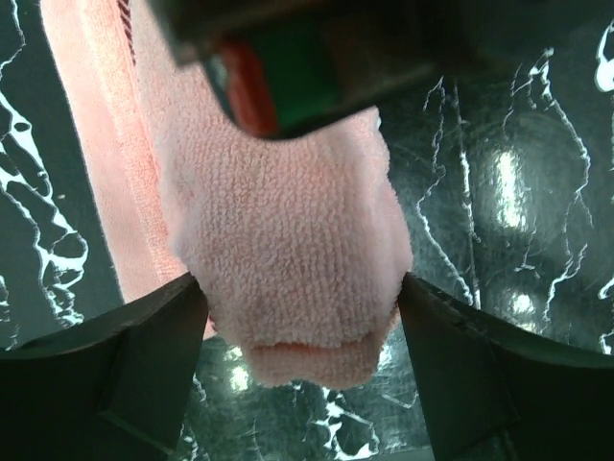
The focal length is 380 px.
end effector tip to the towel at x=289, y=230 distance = 44 millimeters
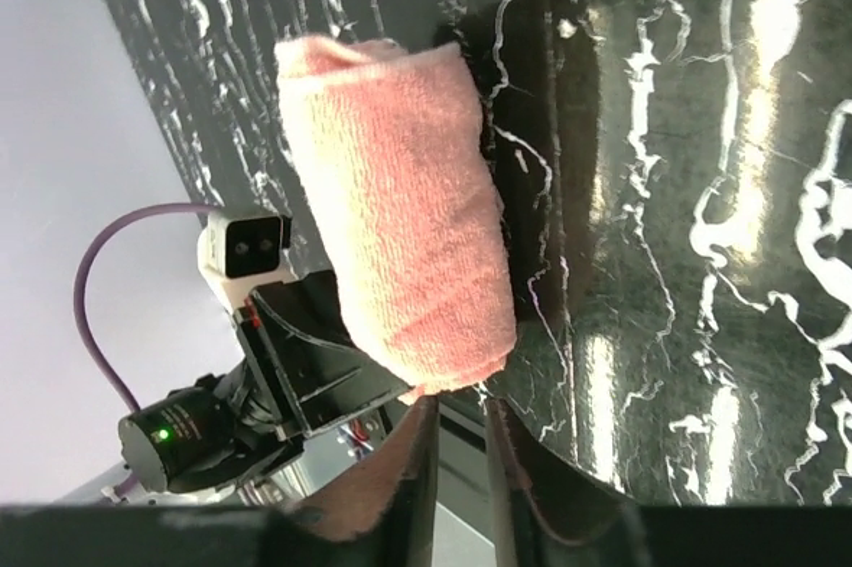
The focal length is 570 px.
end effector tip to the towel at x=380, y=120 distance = 134 millimeters
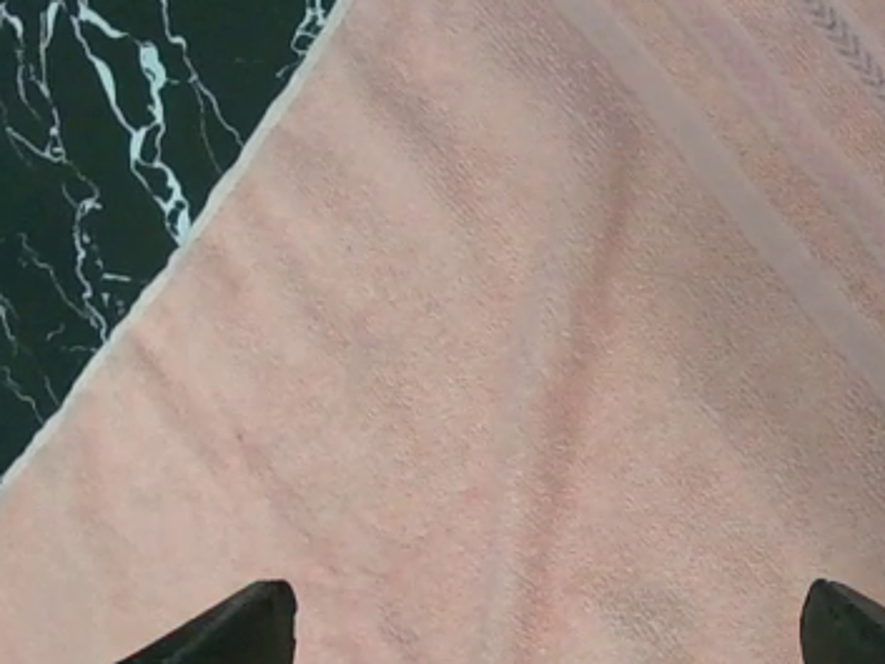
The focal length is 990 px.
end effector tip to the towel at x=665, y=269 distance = 226 millimeters
